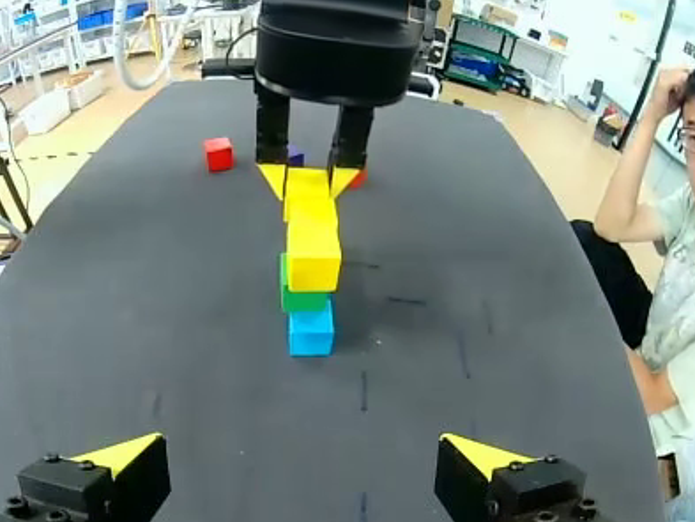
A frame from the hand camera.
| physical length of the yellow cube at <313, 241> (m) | 0.044 |
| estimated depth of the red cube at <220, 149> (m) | 0.401 |
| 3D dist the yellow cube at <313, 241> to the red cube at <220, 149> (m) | 0.259 |
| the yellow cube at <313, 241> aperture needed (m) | 0.030 |
